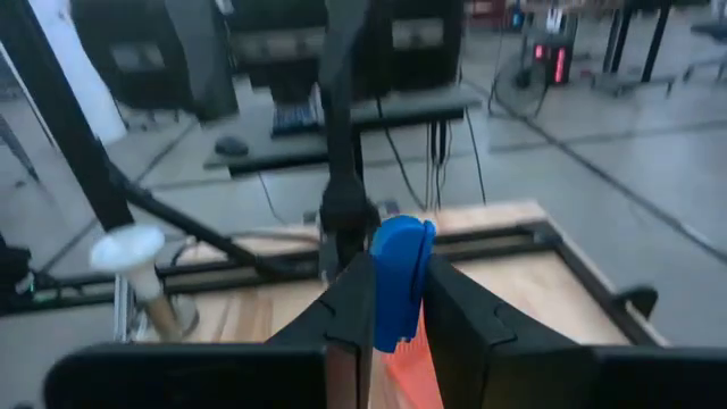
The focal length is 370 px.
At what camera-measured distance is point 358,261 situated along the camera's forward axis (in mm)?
98

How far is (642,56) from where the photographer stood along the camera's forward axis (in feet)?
15.375

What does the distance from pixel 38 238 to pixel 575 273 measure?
10.702 ft

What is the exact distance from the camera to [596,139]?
3.202m

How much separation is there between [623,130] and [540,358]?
4.073m

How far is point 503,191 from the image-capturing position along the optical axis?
8.505ft

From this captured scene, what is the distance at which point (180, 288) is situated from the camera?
0.657 m

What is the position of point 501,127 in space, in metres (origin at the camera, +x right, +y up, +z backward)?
(1.361, 0.771, -3.634)

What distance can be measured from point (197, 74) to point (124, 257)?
0.446 meters

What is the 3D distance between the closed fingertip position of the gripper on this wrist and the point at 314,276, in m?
0.567

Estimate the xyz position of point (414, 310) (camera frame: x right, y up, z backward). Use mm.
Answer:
(14, -30, -106)

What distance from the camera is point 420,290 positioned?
10.3 cm

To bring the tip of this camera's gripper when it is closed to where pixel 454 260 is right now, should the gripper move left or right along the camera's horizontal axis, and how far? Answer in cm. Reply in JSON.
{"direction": "right", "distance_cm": 15.5}

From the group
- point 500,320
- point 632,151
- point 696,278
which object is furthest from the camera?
point 632,151

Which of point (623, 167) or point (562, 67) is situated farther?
point (562, 67)

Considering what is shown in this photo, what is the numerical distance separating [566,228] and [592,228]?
0.469 feet

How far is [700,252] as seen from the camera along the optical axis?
1.871 metres

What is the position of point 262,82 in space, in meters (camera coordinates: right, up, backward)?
(-0.057, 0.070, -0.209)

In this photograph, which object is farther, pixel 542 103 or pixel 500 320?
pixel 542 103

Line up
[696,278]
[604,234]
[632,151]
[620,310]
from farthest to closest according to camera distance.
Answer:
[632,151], [604,234], [696,278], [620,310]

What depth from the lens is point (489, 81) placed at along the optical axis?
4.711 metres

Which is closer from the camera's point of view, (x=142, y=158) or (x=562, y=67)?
(x=142, y=158)

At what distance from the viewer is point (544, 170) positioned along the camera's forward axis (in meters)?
2.785

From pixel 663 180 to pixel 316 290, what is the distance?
2866mm

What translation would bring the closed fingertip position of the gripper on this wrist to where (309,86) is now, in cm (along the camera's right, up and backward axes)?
(-4.2, 8.8, -10.7)

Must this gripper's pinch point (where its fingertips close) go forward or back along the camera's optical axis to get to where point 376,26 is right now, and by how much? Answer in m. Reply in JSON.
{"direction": "forward", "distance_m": 0.071}

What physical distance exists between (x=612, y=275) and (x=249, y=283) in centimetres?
183.4
